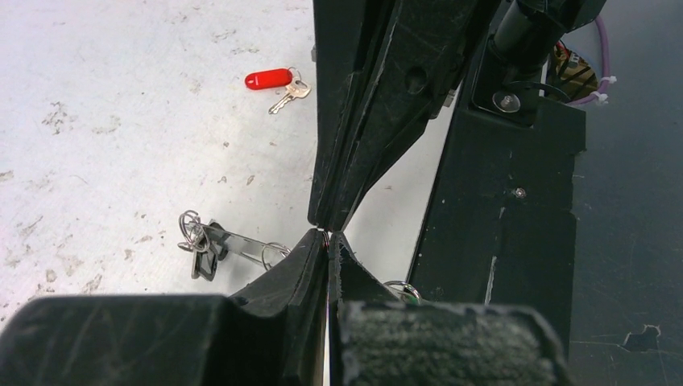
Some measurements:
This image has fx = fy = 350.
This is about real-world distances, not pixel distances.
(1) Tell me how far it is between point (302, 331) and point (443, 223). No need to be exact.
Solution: Best guess: 26 cm.
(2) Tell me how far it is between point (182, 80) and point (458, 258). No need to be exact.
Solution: Best guess: 32 cm.
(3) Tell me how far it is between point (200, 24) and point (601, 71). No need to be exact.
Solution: Best guess: 47 cm.
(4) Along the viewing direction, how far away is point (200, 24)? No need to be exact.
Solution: I'd estimate 39 cm.
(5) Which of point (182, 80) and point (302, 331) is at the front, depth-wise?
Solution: Point (302, 331) is the nearer one.
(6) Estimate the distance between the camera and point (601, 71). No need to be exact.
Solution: That's 41 cm.
